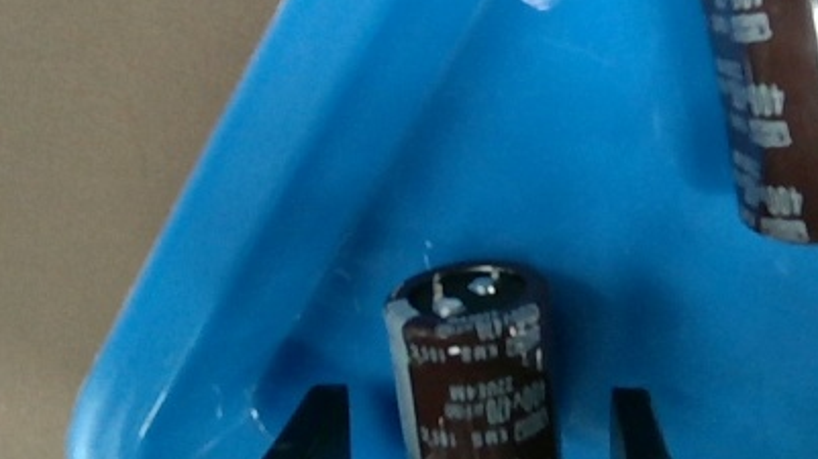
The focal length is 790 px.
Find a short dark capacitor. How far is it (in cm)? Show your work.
Location: (478, 406)
Edge pixels: (402, 420), (552, 401)
Size in pixels = √((552 - 402)² + (420 - 401)²) = 151 px
Real size ≈ 2.6 cm
Depth = focal length · real size / size in pixels = 790 · 2.6 / 151 = 13.6 cm
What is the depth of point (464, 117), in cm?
14.6
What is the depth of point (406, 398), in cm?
13.6
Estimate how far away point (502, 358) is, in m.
0.131
